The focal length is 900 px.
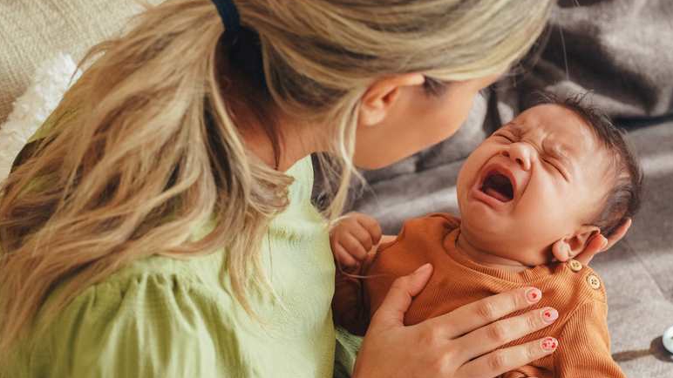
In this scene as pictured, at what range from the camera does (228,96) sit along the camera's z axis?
2.87 ft

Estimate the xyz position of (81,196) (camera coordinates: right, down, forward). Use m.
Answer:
(-0.22, 0.01, 0.80)

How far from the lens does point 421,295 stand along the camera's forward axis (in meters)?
1.13

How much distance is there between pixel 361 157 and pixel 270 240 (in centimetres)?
14

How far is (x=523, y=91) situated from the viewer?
175 cm

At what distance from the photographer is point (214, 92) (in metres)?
0.81

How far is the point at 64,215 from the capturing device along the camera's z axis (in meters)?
0.81

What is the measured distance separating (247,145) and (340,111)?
118mm

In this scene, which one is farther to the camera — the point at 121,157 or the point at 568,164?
the point at 568,164

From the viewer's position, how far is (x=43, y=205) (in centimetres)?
86

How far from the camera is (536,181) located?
1121 mm

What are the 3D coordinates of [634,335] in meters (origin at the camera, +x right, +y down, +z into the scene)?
(0.48, 0.24, 1.42)

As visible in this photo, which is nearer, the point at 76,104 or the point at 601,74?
the point at 76,104

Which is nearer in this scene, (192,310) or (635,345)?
(192,310)

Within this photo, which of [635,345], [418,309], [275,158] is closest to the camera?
[275,158]

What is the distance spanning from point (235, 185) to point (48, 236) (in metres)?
0.17

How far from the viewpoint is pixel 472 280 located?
3.63ft

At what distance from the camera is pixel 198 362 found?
2.54 ft

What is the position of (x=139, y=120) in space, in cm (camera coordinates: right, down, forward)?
(-17, -6, 79)

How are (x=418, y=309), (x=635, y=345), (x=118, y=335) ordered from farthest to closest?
(x=635, y=345) > (x=418, y=309) > (x=118, y=335)

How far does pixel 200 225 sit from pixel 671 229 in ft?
3.57

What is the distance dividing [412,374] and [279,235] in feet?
0.70

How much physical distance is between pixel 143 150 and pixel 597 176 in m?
0.63
